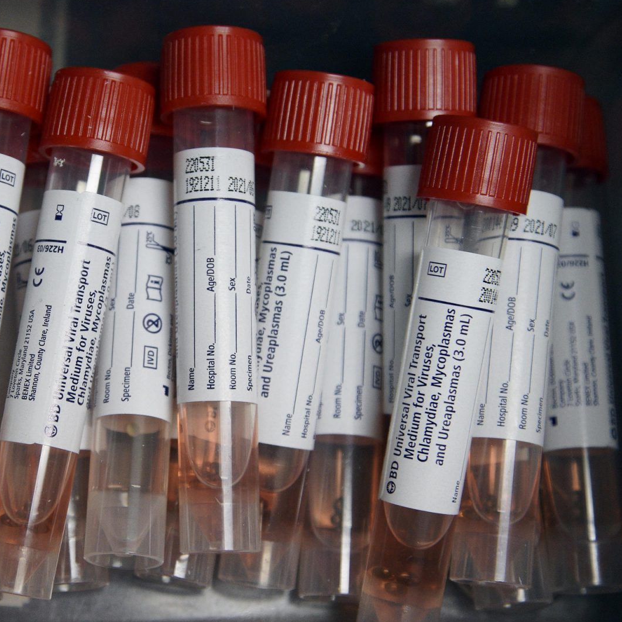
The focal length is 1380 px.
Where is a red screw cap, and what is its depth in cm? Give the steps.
Position in the image: (99, 114)
Edge pixels: (48, 103), (151, 124)
Span in the image = √((151 - 48)² + (124 - 103)²) = 105 px
Physical span ≈ 2.0 cm
Distance from the camera = focal length × physical span / span in the image = 1380 × 2.0 / 105 = 26.3 cm
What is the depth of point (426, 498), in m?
0.25
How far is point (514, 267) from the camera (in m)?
0.27
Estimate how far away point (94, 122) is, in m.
0.26
